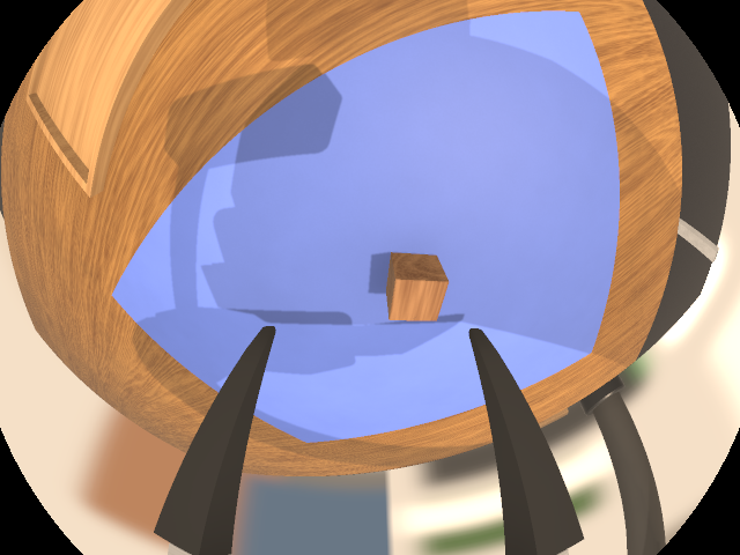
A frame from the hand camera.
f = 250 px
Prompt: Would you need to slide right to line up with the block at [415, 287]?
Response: yep

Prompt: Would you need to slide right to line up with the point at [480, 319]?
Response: yep

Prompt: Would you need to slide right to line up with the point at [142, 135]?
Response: nope

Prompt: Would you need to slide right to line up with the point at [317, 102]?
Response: nope

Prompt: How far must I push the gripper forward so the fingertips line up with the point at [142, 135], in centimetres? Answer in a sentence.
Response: The forward distance from the fingertips along the gripper's axis to the point at [142, 135] is 1.4cm.

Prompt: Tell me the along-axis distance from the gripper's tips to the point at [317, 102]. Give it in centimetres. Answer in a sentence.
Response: The approach depth from the fingertips to the point at [317, 102] is about 1.4cm.

